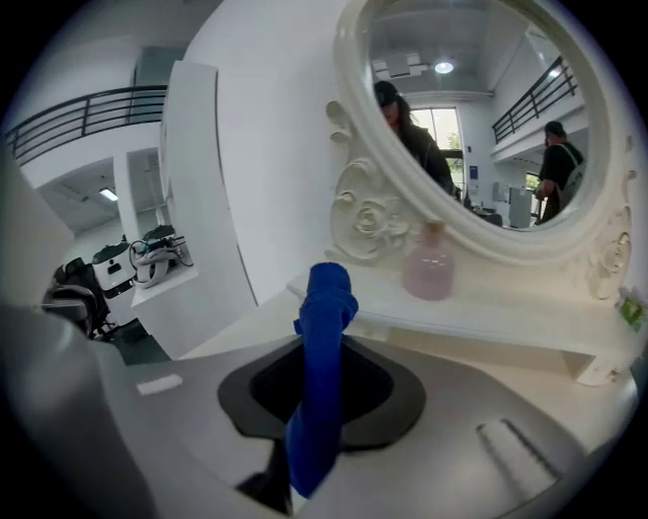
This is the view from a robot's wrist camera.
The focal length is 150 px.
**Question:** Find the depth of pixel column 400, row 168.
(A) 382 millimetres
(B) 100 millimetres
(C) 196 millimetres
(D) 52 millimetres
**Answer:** (C)

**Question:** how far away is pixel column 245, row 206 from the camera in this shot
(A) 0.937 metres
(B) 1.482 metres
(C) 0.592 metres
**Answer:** (C)

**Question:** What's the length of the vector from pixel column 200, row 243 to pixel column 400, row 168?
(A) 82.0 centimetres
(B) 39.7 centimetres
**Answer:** (A)

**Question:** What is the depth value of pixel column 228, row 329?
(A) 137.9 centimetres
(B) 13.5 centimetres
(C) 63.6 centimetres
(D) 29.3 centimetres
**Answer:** (D)

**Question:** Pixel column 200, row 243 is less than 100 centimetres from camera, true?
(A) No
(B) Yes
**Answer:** (B)

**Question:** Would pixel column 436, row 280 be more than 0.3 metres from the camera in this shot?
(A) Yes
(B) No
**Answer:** (B)

